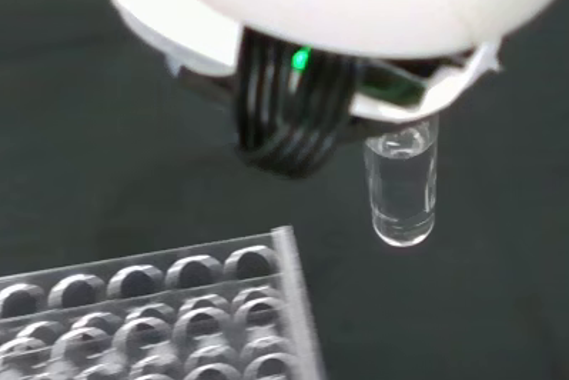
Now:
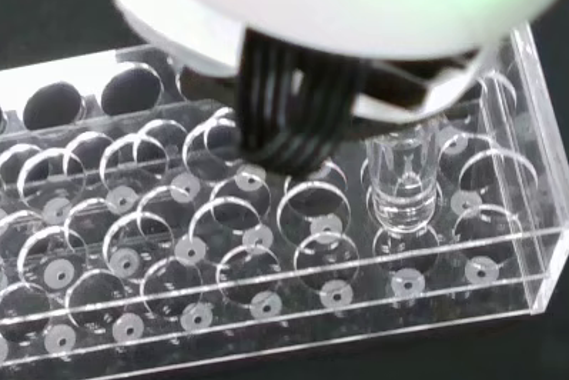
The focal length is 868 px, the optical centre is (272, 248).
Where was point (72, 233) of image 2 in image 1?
out of view
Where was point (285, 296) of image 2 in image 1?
out of view
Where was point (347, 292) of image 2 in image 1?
out of view
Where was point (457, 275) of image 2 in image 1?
out of view
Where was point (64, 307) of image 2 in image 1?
out of view
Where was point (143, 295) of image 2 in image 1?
out of view
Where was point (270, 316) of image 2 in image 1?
out of view
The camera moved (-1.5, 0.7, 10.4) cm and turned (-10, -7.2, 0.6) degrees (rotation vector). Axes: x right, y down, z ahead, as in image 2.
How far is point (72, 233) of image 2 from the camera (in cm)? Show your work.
In image 1: out of view, so can't triangulate
Depth by eye ~ 30.8 cm
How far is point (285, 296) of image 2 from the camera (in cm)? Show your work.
In image 1: out of view, so can't triangulate
Depth by eye ~ 28.9 cm
